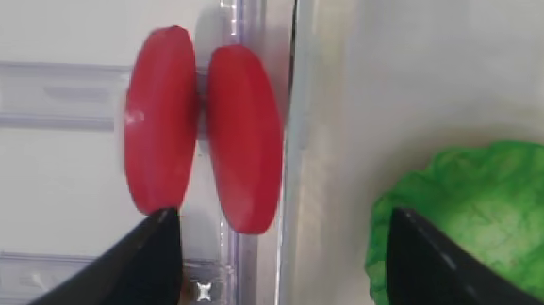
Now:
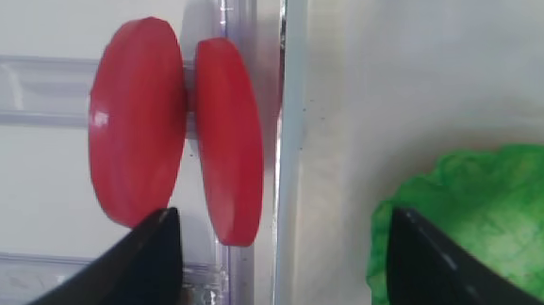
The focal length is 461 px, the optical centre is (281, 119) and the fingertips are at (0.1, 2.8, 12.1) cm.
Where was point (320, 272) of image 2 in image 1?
[320, 265]
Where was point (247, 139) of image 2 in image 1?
[270, 133]
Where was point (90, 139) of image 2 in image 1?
[125, 136]
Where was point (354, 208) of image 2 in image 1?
[353, 203]
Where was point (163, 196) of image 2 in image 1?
[180, 192]
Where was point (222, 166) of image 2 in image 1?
[242, 161]
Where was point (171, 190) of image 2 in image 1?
[185, 187]
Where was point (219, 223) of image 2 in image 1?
[234, 216]
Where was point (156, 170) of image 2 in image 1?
[174, 167]
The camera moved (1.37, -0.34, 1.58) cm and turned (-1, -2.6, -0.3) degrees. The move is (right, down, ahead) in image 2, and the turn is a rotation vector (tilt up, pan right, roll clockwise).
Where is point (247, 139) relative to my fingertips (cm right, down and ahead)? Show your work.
Match in image 1: (270, 133)
Lens distortion: small
With the camera's turn undone = (270, 133) rotated by (1, 2.6, 0.3) degrees = (291, 125)
Shift in x = 291 - 247 = 44 px
Pixels from centre = 291 - 281 = 10 px
Depth = (focal length * move right - pixels from centre * move ahead) / shift = (461 * 1.37 - 10 * 1.58) / 44 = (631.57 - 15.8) / 44 = 615.77 / 44 = 14.0 cm
Right of the camera = (x - centre x) * depth / focal length = (247 - 281) * 14.0 / 461 = -1.0 cm
Down from the camera = (y - centre y) * depth / focal length = (139 - 119) * 14.0 / 461 = 0.6 cm
Offset = (right, down, depth) - fingertips = (-1.0, 0.6, 14.0) - (0.1, 2.8, 12.1) = (-1.1, -2.2, 1.9) cm
Between the fingers? no
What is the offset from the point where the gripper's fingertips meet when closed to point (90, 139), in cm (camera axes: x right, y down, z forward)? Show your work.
Match in image 1: (125, 136)
Lens distortion: small
With the camera's turn undone = (125, 136) rotated by (1, 2.6, 0.3) degrees = (148, 127)
Shift in x = 148 - 90 = 58 px
Pixels from centre = 148 - 281 = -133 px
Depth = (focal length * move right - pixels from centre * move ahead) / shift = (461 * 1.37 - (-133) * 1.58) / 58 = (631.57 - (-210.14)) / 58 = 841.71 / 58 = 14.5 cm
Right of the camera = (x - centre x) * depth / focal length = (90 - 281) * 14.5 / 461 = -6.0 cm
Down from the camera = (y - centre y) * depth / focal length = (139 - 119) * 14.5 / 461 = 0.6 cm
Offset = (right, down, depth) - fingertips = (-6.0, 0.6, 14.5) - (0.1, 2.8, 12.1) = (-6.1, -2.2, 2.4) cm
Between the fingers? no
